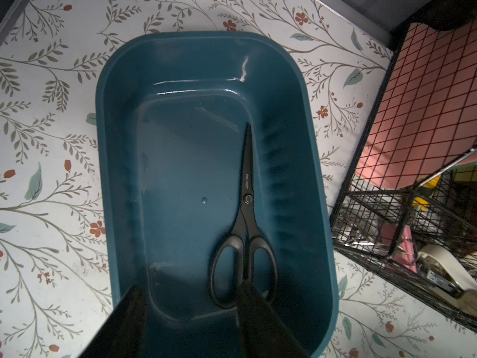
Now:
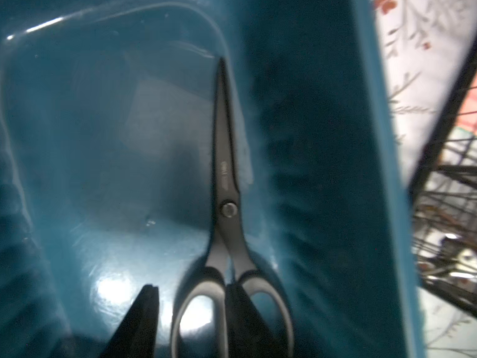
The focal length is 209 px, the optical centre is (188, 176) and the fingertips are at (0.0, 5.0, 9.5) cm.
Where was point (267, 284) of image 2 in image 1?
[265, 242]
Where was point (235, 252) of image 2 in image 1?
[249, 224]
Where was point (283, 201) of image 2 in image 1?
[274, 198]
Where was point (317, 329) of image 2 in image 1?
[290, 265]
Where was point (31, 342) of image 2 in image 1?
[133, 259]
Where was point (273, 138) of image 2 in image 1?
[271, 165]
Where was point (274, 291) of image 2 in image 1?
[268, 247]
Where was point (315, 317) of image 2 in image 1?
[289, 258]
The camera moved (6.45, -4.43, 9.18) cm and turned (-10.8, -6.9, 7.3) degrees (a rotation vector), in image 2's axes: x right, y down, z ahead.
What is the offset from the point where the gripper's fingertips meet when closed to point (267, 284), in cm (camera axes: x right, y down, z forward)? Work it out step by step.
Same point in image 1: (265, 242)
Lens distortion: small
Without the rotation = (265, 242) rotated by (10.8, 6.9, -7.3) degrees = (297, 191)
Shift in y = 191 - 284 = -93 px
Pixels from centre = 191 - 176 = 15 px
Depth = (focal length * move down - pixels from centre * move ahead) / shift = (209 * (-4.43) - 15 * 9.18) / (-93) = (-925.87 - 137.7) / (-93) = -1063.57 / (-93) = 11.4 cm
Right of the camera ≈ 4.3 cm
Down from the camera ≈ 5.6 cm
Offset = (right, down, depth) - fingertips = (4.3, 5.6, 11.4) - (0.0, 5.0, 9.5) = (4.3, 0.6, 1.9) cm
Between the fingers? maybe
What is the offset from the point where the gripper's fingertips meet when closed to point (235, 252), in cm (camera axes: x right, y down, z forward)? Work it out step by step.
Same point in image 1: (249, 224)
Lens distortion: small
Without the rotation = (249, 224) rotated by (10.8, 6.9, -7.3) degrees = (279, 175)
Shift in y = 175 - 252 = -77 px
Pixels from centre = 175 - 176 = -1 px
Depth = (focal length * move down - pixels from centre * move ahead) / shift = (209 * (-4.43) - (-1) * 9.18) / (-77) = (-925.87 - (-9.18)) / (-77) = -916.69 / (-77) = 11.9 cm
Right of the camera ≈ 2.6 cm
Down from the camera ≈ 4.1 cm
Offset = (right, down, depth) - fingertips = (2.6, 4.1, 11.9) - (0.0, 5.0, 9.5) = (2.6, -0.9, 2.4) cm
Between the fingers? no
